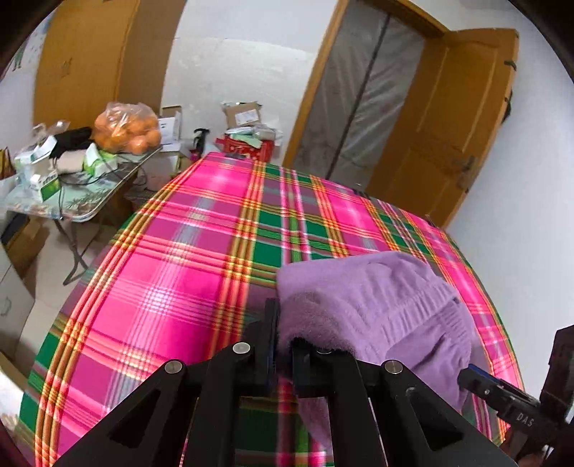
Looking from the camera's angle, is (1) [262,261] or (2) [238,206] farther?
(2) [238,206]

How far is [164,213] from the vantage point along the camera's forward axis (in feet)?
0.919

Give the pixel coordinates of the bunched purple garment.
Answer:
[377,309]

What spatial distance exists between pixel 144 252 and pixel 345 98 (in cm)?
180.4

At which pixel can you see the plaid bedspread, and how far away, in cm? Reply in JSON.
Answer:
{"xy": [179, 273], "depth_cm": 21.8}

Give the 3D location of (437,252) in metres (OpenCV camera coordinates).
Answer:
(0.368, 0.012, 0.446)

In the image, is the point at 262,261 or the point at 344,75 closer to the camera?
the point at 262,261

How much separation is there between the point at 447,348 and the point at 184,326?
0.251 m

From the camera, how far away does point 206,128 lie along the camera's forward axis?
1280 millimetres

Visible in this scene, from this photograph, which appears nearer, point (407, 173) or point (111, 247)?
point (111, 247)

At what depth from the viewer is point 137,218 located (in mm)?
255

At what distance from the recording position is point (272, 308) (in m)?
0.103

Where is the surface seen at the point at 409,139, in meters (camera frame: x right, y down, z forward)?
(0.917, -0.797, 1.323)

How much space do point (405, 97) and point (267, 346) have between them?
2112 mm

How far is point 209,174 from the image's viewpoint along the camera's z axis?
40.4 cm

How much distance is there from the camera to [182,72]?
98.7cm

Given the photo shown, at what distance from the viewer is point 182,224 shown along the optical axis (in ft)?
0.901

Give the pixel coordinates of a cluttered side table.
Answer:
(72, 201)

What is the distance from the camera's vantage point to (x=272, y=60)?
101.4 centimetres

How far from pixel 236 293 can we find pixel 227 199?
18.6cm
